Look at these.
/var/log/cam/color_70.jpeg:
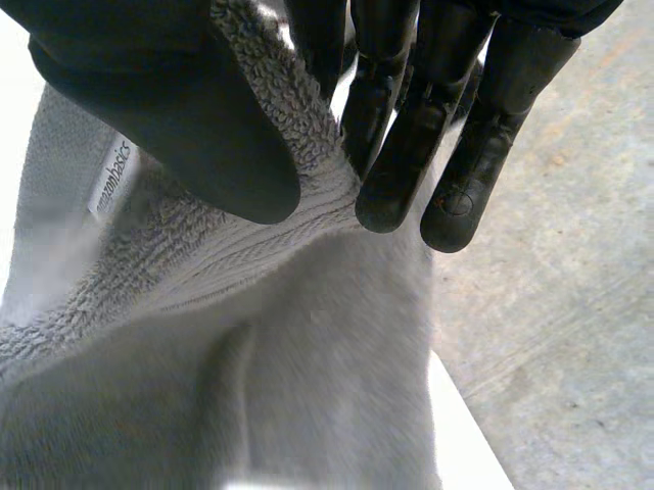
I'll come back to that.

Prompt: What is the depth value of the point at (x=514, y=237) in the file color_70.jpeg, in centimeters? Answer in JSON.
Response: {"estimate_cm": 76.2}

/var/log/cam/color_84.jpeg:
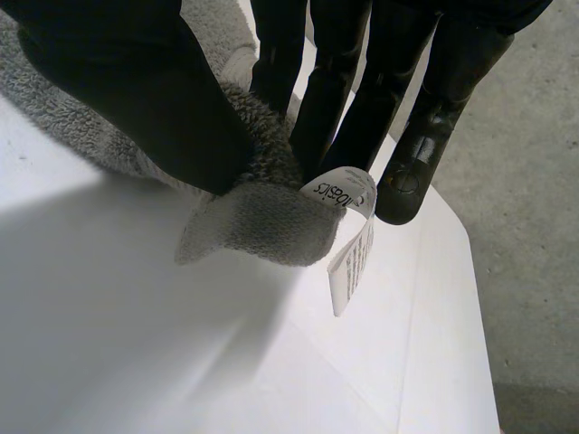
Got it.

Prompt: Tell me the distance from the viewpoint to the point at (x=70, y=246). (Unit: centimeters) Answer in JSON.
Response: {"estimate_cm": 14.0}

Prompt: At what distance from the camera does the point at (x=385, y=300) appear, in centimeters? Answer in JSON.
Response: {"estimate_cm": 29.3}

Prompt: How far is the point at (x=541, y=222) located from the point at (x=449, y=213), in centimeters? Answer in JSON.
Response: {"estimate_cm": 19.8}

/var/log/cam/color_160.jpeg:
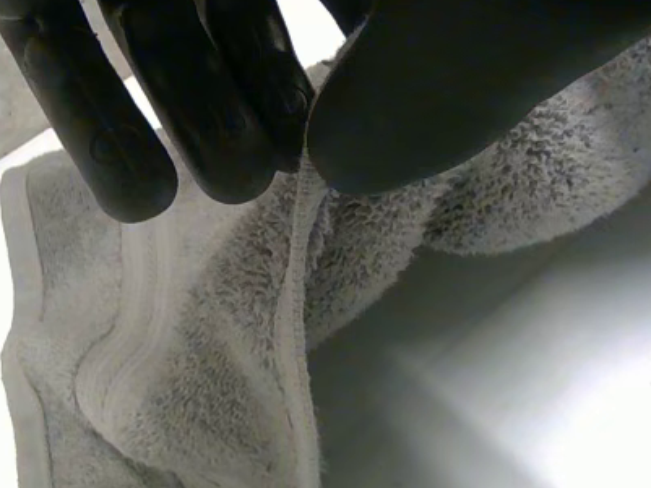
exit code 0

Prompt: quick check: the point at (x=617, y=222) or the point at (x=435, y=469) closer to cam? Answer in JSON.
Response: {"estimate": "point at (x=435, y=469)"}

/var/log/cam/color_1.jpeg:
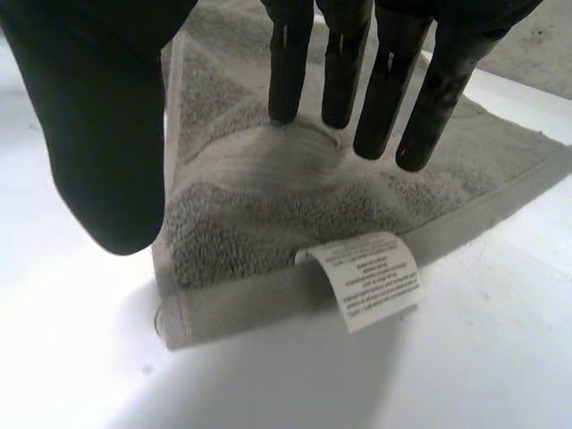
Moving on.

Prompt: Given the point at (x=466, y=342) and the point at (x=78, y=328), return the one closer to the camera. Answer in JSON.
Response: {"estimate": "point at (x=78, y=328)"}

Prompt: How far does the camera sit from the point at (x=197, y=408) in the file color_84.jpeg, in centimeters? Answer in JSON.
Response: {"estimate_cm": 14.3}

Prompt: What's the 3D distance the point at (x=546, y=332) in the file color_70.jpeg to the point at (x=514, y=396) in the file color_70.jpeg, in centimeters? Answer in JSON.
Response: {"estimate_cm": 12.1}

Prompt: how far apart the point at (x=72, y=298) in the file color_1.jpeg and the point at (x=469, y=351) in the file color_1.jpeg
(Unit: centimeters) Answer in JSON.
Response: {"estimate_cm": 17.5}

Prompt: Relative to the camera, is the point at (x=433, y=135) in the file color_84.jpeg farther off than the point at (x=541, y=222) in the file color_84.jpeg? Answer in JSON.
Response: {"estimate": false}

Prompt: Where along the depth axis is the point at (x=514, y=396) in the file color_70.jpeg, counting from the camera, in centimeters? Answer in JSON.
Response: {"estimate_cm": 67.3}

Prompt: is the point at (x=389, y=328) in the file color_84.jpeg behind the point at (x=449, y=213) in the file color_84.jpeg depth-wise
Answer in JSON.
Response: {"estimate": false}

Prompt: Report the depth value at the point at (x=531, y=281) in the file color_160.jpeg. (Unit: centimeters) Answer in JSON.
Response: {"estimate_cm": 22.7}

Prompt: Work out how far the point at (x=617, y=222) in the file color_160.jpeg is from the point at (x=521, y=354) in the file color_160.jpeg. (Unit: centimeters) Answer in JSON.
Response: {"estimate_cm": 6.3}

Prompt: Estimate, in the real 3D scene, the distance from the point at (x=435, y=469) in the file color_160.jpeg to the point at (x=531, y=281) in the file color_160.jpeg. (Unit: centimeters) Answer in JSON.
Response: {"estimate_cm": 7.5}

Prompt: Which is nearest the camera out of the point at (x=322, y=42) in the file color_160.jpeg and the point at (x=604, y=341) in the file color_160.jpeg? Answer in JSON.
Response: {"estimate": "point at (x=604, y=341) in the file color_160.jpeg"}

